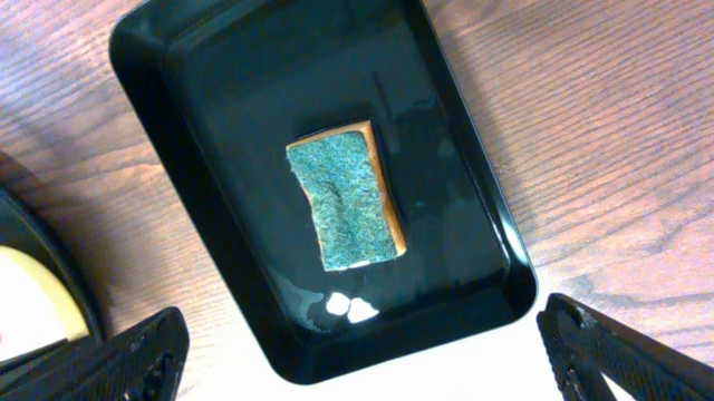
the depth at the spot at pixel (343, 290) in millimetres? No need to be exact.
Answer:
275
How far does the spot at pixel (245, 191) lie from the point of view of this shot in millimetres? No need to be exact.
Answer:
271
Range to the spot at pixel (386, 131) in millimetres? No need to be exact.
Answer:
246
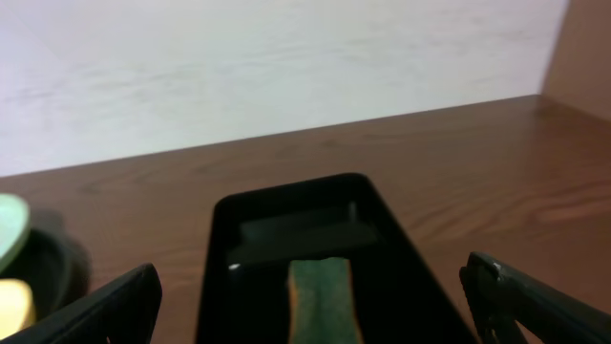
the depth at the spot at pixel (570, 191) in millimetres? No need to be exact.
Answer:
375
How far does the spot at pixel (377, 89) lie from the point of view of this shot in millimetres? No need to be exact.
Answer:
602
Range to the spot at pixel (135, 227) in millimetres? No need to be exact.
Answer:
408
